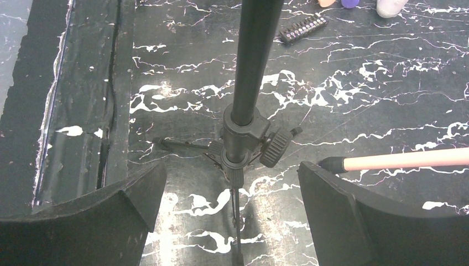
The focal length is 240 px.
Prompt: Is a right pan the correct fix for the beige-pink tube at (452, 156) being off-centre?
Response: yes

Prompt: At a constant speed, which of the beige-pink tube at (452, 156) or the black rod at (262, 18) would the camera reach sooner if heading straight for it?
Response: the black rod

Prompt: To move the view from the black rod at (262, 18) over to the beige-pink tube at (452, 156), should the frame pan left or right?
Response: right

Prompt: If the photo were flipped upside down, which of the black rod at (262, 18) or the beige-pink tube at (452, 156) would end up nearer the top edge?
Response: the beige-pink tube

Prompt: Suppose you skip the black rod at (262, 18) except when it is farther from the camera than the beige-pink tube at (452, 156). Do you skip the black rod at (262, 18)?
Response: yes

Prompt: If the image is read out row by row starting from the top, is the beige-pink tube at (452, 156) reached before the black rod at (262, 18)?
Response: no

